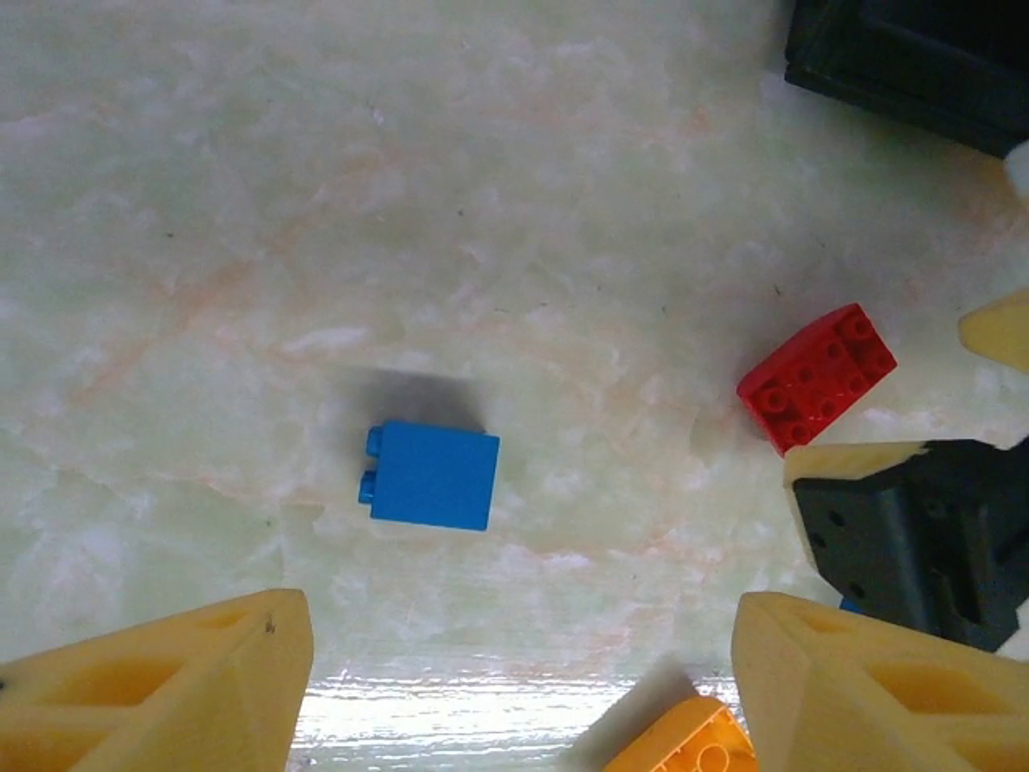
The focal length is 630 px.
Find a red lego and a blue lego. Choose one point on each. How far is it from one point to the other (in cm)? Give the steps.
Red lego: pixel (838, 357), depth ≈ 24.9 cm
Blue lego: pixel (434, 475), depth ≈ 20.8 cm
Difference in the image plane ≈ 16.0 cm
Depth difference = 24.9 - 20.8 = 4.1 cm
Distance = sqrt(difference in the image plane^2 + depth difference^2) = sqrt(16.0^2 + 4.1^2) = 16.5 cm
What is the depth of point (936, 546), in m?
0.160
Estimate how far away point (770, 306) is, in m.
0.267
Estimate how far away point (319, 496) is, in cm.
23.0
